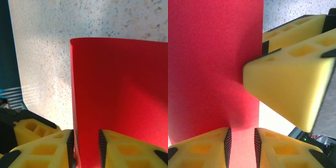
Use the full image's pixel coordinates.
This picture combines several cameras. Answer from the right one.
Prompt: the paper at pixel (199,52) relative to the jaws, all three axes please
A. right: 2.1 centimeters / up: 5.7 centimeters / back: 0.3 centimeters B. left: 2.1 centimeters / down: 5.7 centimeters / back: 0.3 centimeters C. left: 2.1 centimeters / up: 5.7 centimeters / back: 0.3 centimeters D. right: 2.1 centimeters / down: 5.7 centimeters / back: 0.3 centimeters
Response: C.

